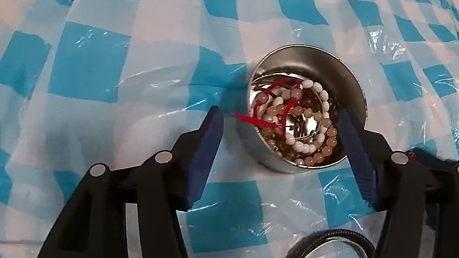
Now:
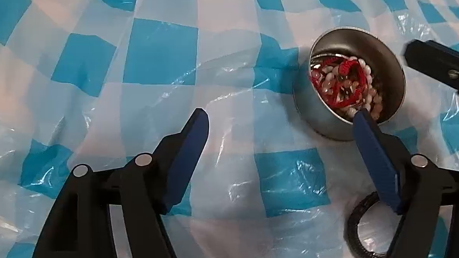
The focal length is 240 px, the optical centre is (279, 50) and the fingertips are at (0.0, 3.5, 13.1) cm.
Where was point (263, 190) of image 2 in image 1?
[190, 223]
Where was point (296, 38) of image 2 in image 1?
[246, 53]
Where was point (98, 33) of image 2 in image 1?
[40, 33]
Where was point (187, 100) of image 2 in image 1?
[109, 118]
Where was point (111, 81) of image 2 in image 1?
[38, 90]
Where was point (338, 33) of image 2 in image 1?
[295, 50]
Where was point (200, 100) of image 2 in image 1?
[124, 120]
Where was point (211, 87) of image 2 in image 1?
[137, 105]
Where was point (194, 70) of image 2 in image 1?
[117, 86]
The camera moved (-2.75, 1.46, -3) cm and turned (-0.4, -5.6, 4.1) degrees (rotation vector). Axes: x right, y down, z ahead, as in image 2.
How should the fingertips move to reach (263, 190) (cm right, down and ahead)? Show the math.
In image 1: (190, 223)
Lens distortion: too large to triangulate
Depth by eye ≈ 16.0 cm
Right of the camera ≈ -1.2 cm
Down from the camera ≈ 10.6 cm
From the fingertips = (right, down, depth) - fingertips = (-1.2, 10.6, 16.0) - (0.0, 3.5, 13.1) = (-1.2, 7.1, 2.9) cm
Is that point where the fingertips would close? no
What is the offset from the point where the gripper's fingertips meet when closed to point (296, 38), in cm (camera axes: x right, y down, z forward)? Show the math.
In image 1: (246, 53)
Lens distortion: small
With the camera's turn undone = (246, 53) rotated by (0.4, 5.6, -4.1) degrees = (270, 53)
Disparity in x = 270 - 296 = -26 px
Pixels from centre = 270 - 279 = -9 px
Depth = (focal length * move right - pixels from centre * move ahead) / disparity = (240 * (-2.75) - (-9) * (-3)) / (-26) = (-660 - 27) / (-26) = -687 / (-26) = 26.4 cm
Right of the camera = (x - centre x) * depth / focal length = (296 - 279) * 26.4 / 240 = 1.9 cm
Down from the camera = (y - centre y) * depth / focal length = (38 - 50) * 26.4 / 240 = -1.3 cm
From the fingertips = (right, down, depth) - fingertips = (1.9, -1.3, 26.4) - (0.0, 3.5, 13.1) = (1.9, -4.8, 13.3) cm
Is that point where the fingertips would close? no
